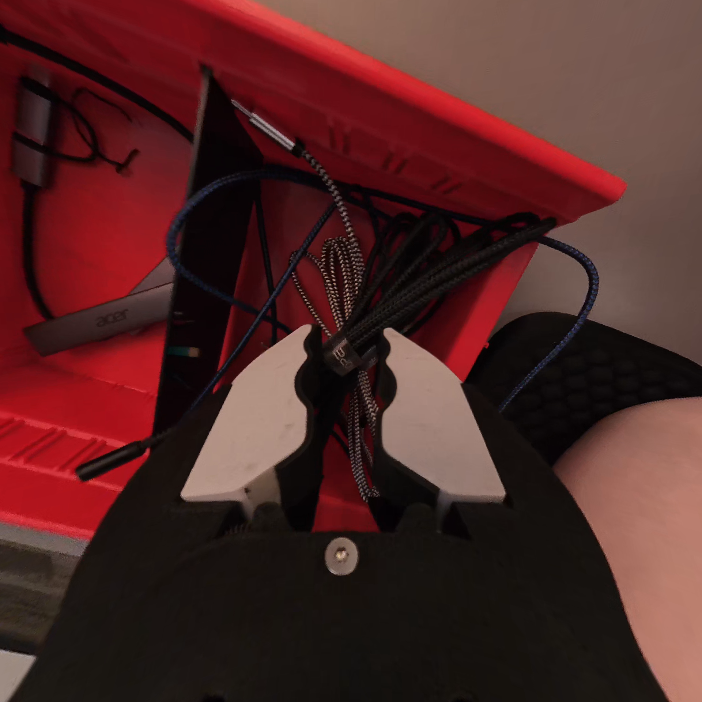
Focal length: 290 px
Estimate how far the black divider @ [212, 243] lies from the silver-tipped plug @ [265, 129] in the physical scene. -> 6 centimetres
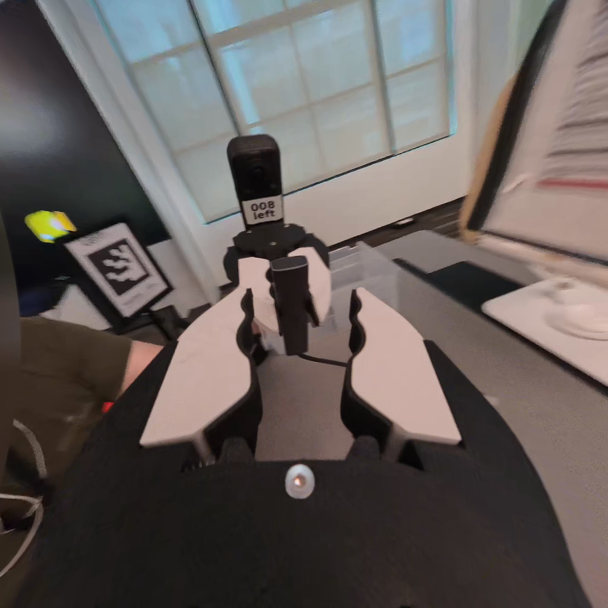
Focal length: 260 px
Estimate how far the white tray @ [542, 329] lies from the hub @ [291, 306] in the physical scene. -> 43 centimetres
